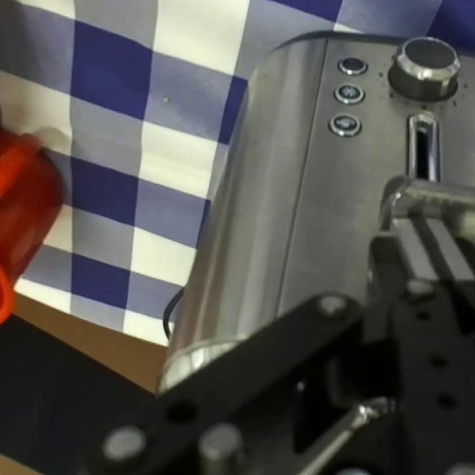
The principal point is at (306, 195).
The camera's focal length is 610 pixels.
Find the toaster in the camera frame (x right, y down, z forward) and report its coordinates in millimeters.
(30, -26, 218)
Identify the round knob and give its position relative to the camera as x, y, z in millimeters, using the axes x right, y down, z forward.
(42, -45, 221)
